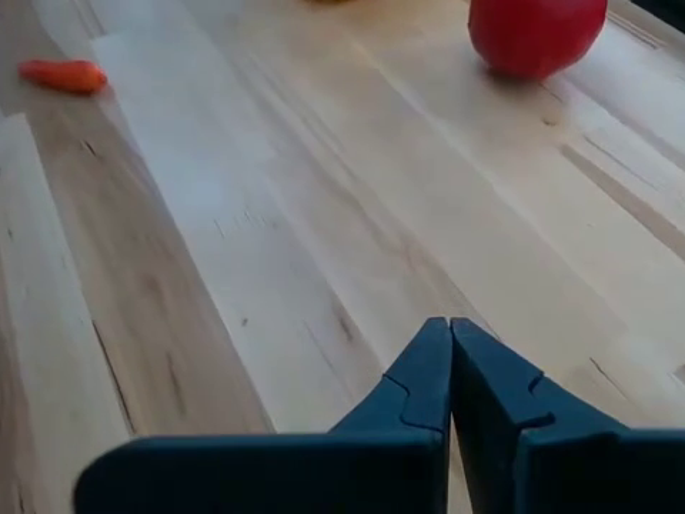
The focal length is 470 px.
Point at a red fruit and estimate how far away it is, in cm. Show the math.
Position in the image: (534, 34)
Edges: (473, 39), (592, 39)
Size in the image = 592 - 473 = 119 px
True size ≈ 6.1 cm
Depth = focal length × true size / size in the image = 470 × 6.1 / 119 = 24.1 cm
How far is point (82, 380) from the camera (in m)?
0.171
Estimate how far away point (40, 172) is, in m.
0.226
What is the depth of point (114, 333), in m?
0.181
